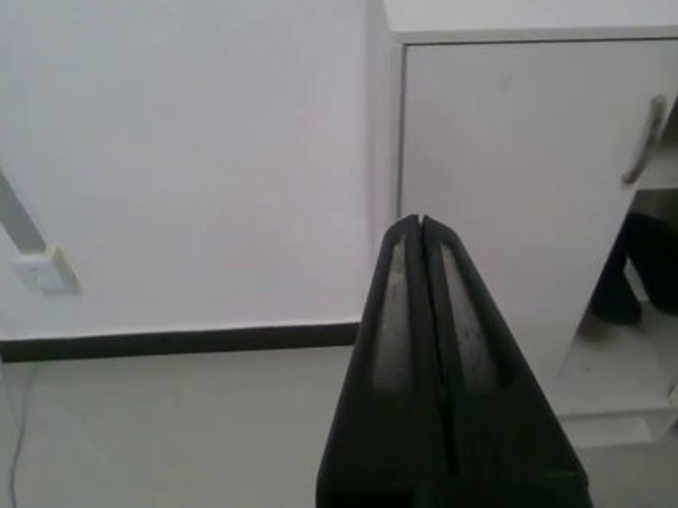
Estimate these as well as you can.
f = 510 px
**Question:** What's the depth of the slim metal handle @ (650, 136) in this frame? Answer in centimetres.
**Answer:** It's about 38.5 centimetres away.

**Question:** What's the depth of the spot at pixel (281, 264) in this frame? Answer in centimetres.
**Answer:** It's about 82.3 centimetres away.

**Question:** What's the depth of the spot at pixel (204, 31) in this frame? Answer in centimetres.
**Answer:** It's about 57.6 centimetres away.

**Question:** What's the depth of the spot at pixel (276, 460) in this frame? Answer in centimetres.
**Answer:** It's about 82.5 centimetres away.

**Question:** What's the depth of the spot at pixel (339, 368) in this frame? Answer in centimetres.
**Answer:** It's about 91.1 centimetres away.

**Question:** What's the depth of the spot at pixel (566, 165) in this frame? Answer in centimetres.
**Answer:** It's about 40.1 centimetres away.

